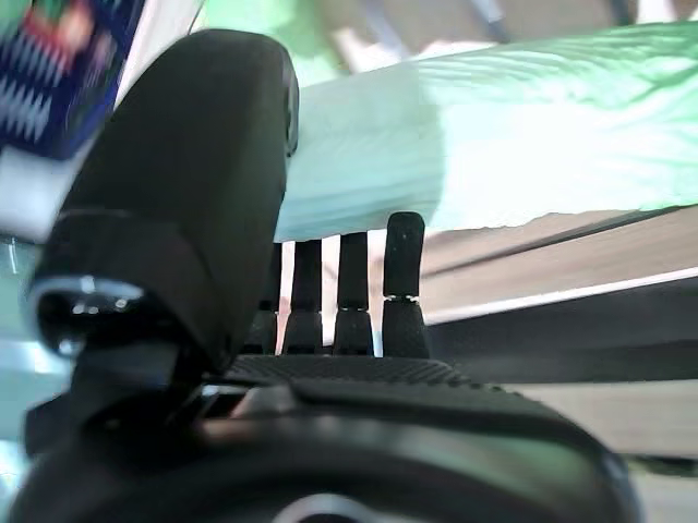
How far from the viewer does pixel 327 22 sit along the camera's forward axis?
1.074 feet

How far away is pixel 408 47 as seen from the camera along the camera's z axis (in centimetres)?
31.3

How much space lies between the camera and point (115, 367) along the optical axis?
0.168 feet
